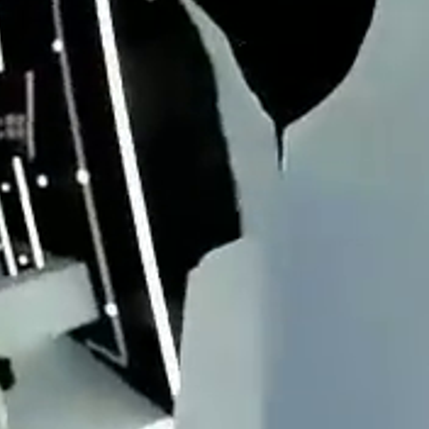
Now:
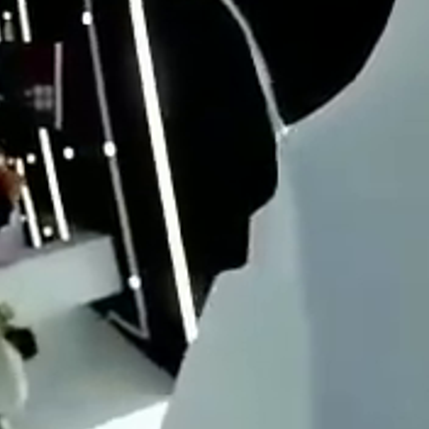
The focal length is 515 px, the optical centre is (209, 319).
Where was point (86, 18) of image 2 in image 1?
[57, 45]
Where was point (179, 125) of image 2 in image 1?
[151, 149]
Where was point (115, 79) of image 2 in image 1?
[87, 106]
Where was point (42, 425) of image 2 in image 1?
out of view
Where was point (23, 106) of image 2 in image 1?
out of view
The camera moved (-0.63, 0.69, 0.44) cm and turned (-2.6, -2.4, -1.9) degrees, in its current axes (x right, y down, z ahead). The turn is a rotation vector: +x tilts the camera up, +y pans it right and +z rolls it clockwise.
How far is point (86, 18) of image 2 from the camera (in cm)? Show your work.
Same point in image 1: (57, 45)
Lens distortion: too large to triangulate
Depth by eye ≈ 471.4 cm
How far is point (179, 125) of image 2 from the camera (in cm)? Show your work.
Same point in image 1: (151, 149)
Lens distortion: too large to triangulate
Depth by eye ≈ 411.3 cm
